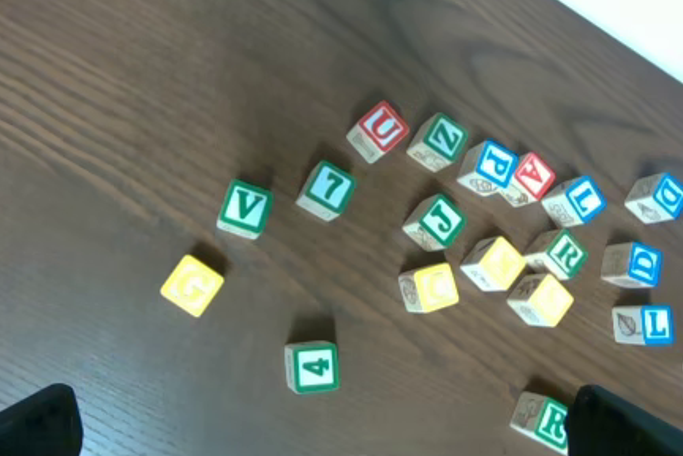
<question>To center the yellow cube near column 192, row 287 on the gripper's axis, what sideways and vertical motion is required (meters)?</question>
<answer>left 0.082, then down 0.105</answer>
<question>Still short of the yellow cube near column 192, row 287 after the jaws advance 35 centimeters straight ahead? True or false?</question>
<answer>false</answer>
